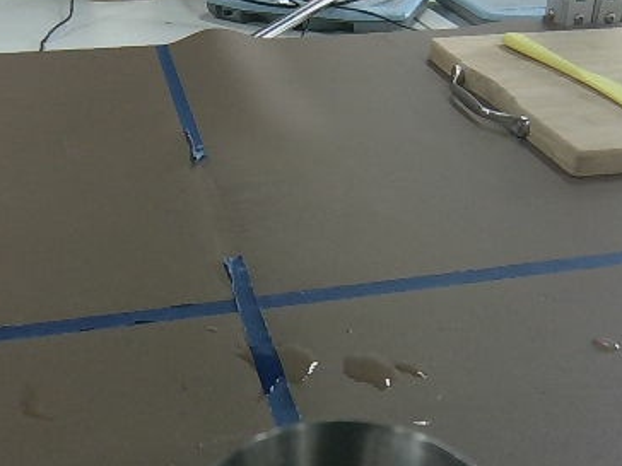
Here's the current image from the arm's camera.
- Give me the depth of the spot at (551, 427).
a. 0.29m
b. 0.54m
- a
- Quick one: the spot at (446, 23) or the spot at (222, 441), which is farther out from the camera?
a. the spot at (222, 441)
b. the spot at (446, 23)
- b
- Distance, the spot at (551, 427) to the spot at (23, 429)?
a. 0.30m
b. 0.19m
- b
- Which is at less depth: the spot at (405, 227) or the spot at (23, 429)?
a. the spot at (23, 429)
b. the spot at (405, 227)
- a
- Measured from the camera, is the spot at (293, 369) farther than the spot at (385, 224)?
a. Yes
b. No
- b
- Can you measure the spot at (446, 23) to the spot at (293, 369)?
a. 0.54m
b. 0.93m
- b
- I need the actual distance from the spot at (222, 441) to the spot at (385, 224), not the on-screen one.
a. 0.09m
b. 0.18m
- b
